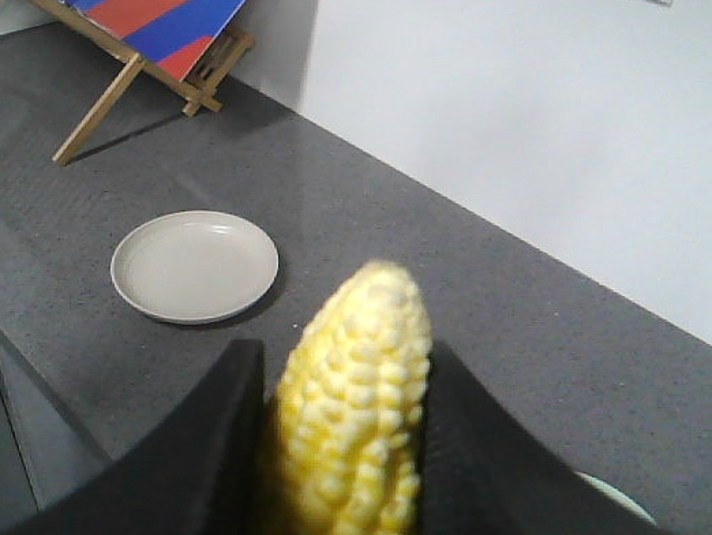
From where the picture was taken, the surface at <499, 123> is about 86.8 cm away.
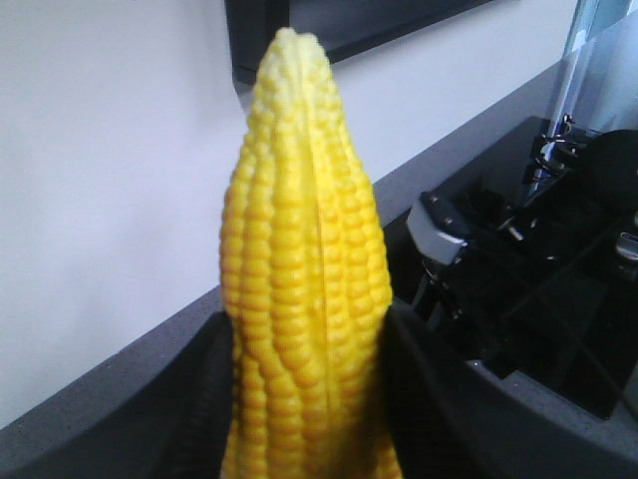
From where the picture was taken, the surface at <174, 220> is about 56.9 cm away.
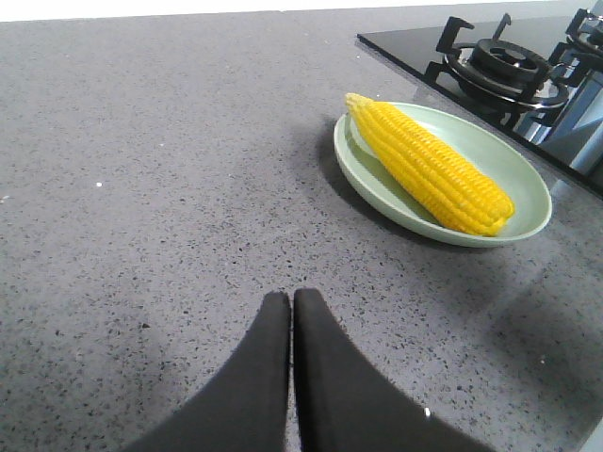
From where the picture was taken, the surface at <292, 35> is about 63.7 cm away.
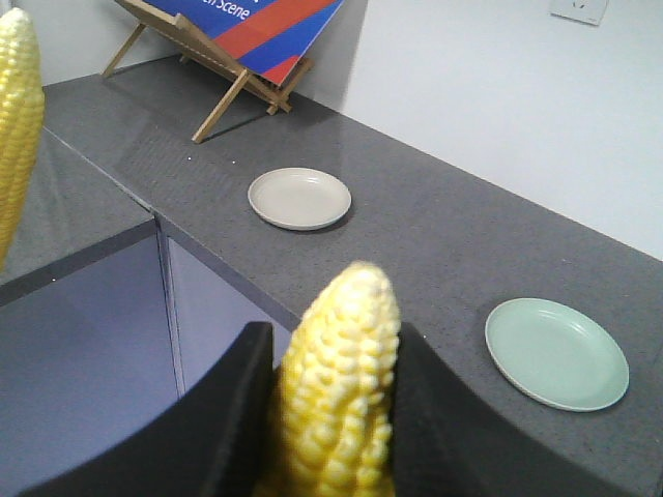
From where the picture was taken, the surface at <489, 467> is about 6.4 cm away.
